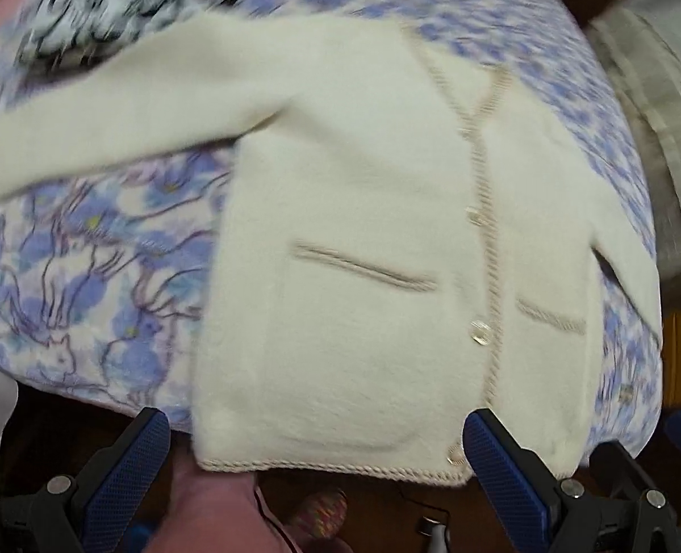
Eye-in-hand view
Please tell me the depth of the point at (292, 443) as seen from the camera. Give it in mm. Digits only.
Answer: 306
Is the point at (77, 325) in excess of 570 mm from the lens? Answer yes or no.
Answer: No
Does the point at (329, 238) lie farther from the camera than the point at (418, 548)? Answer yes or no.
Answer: No
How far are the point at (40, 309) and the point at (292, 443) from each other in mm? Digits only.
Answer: 294
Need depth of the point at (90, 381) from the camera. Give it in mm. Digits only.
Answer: 264
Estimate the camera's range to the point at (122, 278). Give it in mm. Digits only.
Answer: 288
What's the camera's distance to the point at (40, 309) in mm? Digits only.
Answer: 255
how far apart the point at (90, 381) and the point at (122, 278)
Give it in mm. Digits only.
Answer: 108
